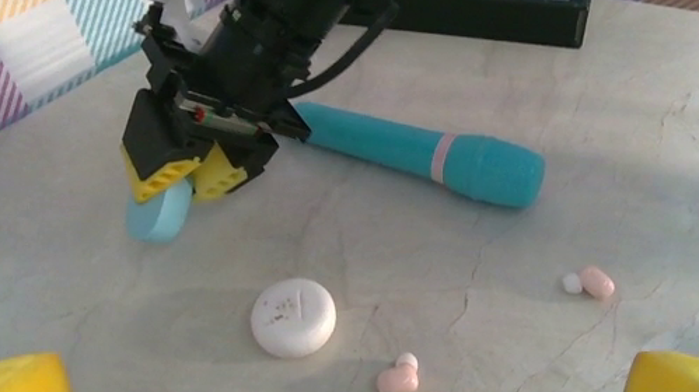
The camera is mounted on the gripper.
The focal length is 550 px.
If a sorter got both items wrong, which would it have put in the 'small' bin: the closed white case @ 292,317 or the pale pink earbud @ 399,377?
The closed white case.
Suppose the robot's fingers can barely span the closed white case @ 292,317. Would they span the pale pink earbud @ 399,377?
Yes.
